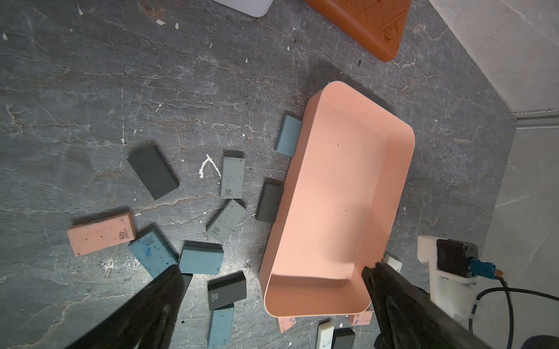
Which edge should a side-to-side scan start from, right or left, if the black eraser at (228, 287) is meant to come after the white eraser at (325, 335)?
Right.
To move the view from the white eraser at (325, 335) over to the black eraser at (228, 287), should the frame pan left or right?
Left.
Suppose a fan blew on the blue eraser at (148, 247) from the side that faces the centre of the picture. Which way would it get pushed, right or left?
Left.
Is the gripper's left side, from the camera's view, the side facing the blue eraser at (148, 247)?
Yes.
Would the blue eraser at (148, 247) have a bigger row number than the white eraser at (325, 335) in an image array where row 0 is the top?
No.
